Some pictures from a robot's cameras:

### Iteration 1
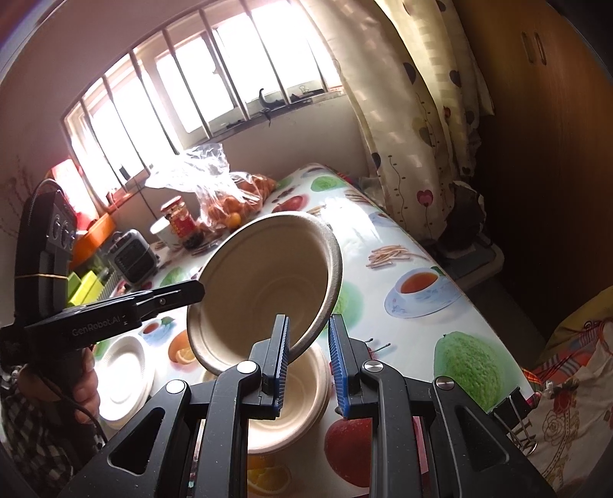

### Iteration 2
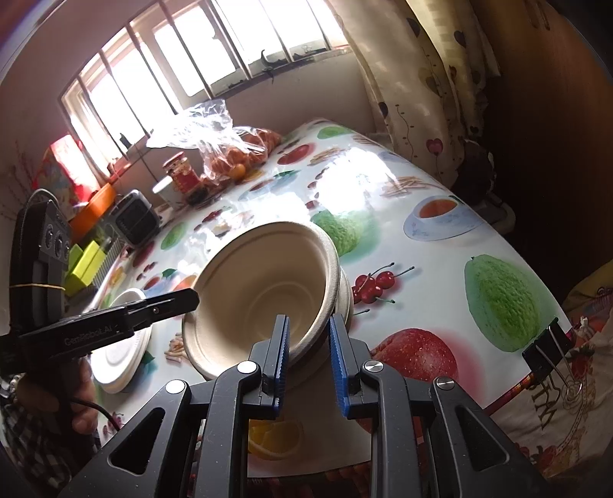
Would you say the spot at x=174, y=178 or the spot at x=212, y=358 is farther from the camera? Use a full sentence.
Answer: Comparing the spot at x=174, y=178 with the spot at x=212, y=358, the object at greater depth is the spot at x=174, y=178.
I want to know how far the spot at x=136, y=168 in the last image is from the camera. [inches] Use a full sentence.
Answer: The camera sees the spot at x=136, y=168 in the last image at a depth of 26.7 inches.
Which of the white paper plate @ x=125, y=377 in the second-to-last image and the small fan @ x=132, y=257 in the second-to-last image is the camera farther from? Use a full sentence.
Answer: Between the white paper plate @ x=125, y=377 in the second-to-last image and the small fan @ x=132, y=257 in the second-to-last image, the one lying at greater depth is the small fan.
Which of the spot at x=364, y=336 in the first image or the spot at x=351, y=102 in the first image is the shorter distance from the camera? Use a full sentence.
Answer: Looking at the spot at x=364, y=336 in the first image and the spot at x=351, y=102 in the first image, what sits nearer the lens is the spot at x=364, y=336 in the first image.
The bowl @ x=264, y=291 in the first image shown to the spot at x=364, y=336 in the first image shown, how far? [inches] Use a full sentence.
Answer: The 3D distance between the bowl @ x=264, y=291 in the first image shown and the spot at x=364, y=336 in the first image shown comes to 4.6 inches.
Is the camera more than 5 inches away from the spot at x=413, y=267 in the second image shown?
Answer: Yes
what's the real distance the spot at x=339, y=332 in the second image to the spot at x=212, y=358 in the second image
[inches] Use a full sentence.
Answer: The actual distance between the spot at x=339, y=332 in the second image and the spot at x=212, y=358 in the second image is close to 3.9 inches.
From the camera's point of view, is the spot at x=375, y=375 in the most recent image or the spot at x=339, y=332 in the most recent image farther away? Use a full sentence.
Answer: For the spot at x=339, y=332 in the most recent image versus the spot at x=375, y=375 in the most recent image, the deeper object is the spot at x=339, y=332 in the most recent image.
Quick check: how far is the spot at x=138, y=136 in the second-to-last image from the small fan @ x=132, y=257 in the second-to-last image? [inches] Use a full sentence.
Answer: The Euclidean distance from the spot at x=138, y=136 in the second-to-last image to the small fan @ x=132, y=257 in the second-to-last image measures 18.6 inches.
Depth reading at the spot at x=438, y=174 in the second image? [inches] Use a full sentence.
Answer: The picture puts the spot at x=438, y=174 in the second image at a depth of 18.3 inches.
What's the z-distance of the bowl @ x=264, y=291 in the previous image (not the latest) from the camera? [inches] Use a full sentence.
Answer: The camera is separated from the bowl @ x=264, y=291 in the previous image (not the latest) by 7.9 inches.
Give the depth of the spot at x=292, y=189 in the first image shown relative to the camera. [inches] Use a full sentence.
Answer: Along the camera's viewing axis, the spot at x=292, y=189 in the first image shown is 24.0 inches out.
